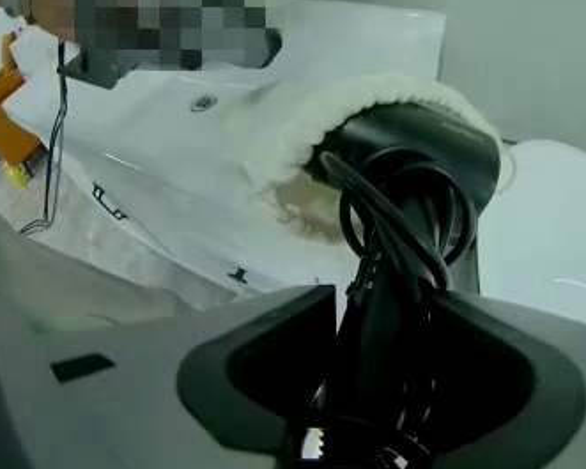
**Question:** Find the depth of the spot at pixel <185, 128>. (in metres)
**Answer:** 0.59

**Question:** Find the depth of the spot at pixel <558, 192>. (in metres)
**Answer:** 0.41

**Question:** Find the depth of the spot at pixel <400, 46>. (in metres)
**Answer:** 0.41

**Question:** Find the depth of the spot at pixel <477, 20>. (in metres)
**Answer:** 0.39

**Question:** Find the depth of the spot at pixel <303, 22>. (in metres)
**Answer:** 0.48

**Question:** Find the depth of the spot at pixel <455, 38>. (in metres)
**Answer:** 0.46

